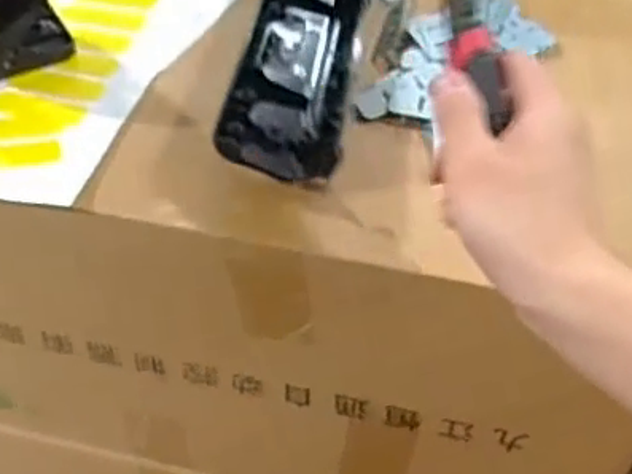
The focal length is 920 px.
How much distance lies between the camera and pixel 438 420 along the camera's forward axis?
1.869ft

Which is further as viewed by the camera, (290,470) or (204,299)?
(290,470)

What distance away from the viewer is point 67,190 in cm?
50.3

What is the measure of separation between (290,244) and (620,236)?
0.602 feet

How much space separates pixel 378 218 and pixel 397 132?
0.066m

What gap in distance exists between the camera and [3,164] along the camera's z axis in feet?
1.703

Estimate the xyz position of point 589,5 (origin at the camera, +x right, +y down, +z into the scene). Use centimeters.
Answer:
(18.6, -15.7, 63.2)

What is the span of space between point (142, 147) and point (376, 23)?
189 millimetres

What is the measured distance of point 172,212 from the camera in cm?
50.0

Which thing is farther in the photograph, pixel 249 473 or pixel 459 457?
pixel 249 473

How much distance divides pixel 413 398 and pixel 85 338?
0.720 feet

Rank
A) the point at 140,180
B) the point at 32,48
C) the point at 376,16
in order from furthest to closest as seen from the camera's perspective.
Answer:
the point at 376,16
the point at 32,48
the point at 140,180

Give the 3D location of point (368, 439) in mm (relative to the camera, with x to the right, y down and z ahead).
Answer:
(34, 133, 599)

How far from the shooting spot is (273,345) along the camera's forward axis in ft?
1.827

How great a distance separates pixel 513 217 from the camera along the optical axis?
368mm

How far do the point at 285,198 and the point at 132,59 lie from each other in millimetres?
156

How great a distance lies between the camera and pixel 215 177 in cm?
52.0

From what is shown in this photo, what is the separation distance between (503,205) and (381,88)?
21.0 centimetres

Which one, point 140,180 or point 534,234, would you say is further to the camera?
point 140,180

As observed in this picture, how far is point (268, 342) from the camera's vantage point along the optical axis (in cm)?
55.5

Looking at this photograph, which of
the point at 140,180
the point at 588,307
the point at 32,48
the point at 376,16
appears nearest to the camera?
the point at 588,307

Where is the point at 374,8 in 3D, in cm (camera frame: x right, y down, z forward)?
(4.0, -15.5, 63.1)

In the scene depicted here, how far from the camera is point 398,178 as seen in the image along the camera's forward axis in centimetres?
51.6
